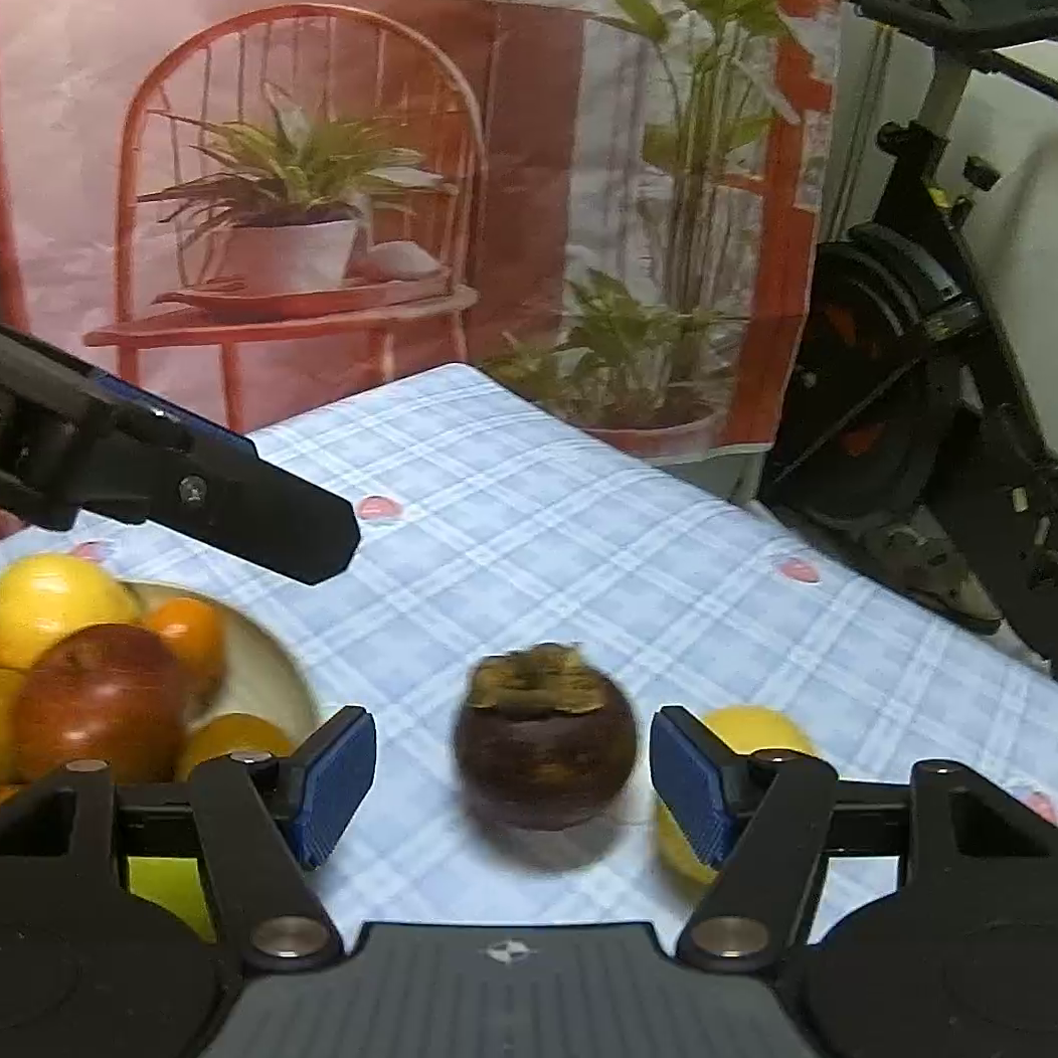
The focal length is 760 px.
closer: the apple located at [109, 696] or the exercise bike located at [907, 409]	apple
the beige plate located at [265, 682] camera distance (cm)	27
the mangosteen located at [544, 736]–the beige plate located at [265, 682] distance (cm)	11
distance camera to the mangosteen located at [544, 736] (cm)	22
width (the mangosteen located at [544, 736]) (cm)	6
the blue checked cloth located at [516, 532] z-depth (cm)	39
